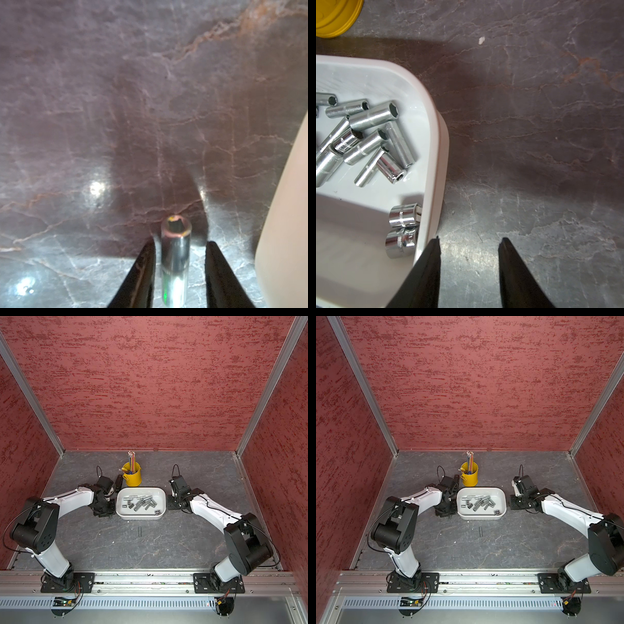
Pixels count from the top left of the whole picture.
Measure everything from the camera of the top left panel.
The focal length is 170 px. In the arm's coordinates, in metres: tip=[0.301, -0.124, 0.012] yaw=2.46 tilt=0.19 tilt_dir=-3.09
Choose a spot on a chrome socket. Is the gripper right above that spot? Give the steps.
Chrome socket: at (176, 256)
Spot straight below the gripper: (180, 250)
Offset right in the image ≈ -0.003 m
Offset up in the image ≈ 0.002 m
Image right, in the arm's axes = (cos(yaw), sin(yaw)) = (cos(2.46), sin(2.46)) = (-0.777, 0.630)
Image up, in the arm's axes = (-sin(yaw), cos(yaw)) = (-0.630, -0.777)
Move = offset right × image right + offset up × image up = -0.003 × (-0.777, 0.630) + 0.002 × (-0.630, -0.777) = (0.001, -0.003) m
New position = tip + move = (0.301, -0.124) + (0.001, -0.003) = (0.302, -0.127) m
Distance to move = √(0.001² + (-0.003)²) = 0.003 m
Lined up (within 0.02 m)? 0.003 < 0.02, so yes
